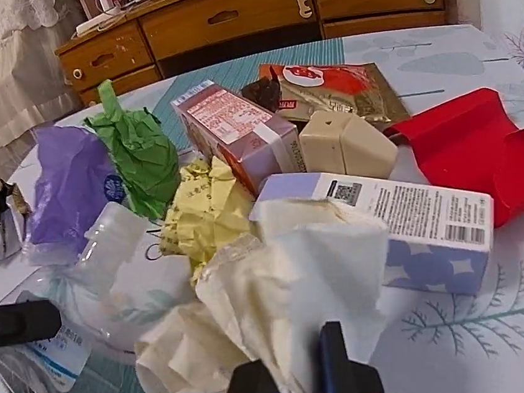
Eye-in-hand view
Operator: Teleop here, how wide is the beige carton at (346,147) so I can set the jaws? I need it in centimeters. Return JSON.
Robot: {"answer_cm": 3}
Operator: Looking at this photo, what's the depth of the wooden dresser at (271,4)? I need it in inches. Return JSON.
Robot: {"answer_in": 34}
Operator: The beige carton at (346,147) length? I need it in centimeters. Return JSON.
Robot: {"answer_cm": 5}
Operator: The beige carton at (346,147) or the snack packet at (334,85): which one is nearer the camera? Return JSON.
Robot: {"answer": "beige carton"}
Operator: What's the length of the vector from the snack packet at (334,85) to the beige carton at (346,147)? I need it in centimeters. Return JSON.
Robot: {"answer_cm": 12}
